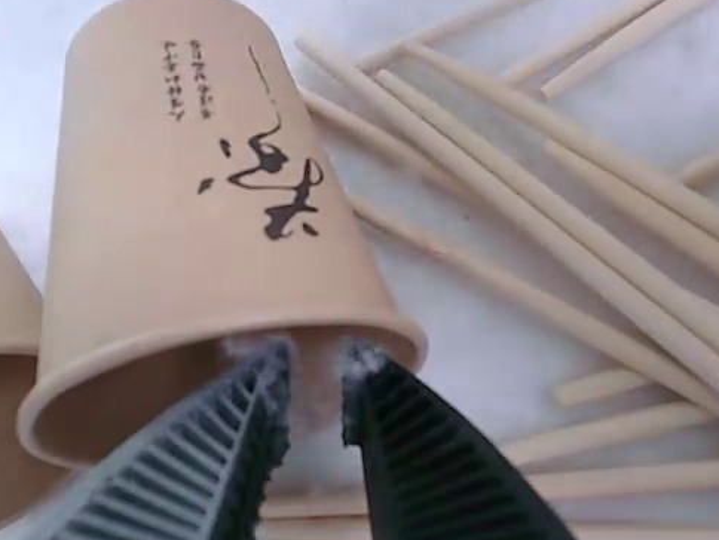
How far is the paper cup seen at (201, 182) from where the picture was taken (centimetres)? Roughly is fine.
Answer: I'd estimate 10 cm.
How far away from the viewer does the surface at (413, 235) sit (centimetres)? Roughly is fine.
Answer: Its depth is about 15 cm.
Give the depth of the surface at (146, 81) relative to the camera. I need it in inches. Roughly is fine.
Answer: The surface at (146, 81) sits about 5 in away.
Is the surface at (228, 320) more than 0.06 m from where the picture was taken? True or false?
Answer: true
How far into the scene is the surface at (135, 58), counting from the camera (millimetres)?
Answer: 120 mm or so.
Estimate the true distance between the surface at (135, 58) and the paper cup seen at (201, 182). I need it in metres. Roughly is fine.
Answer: Estimated: 0.03 m.
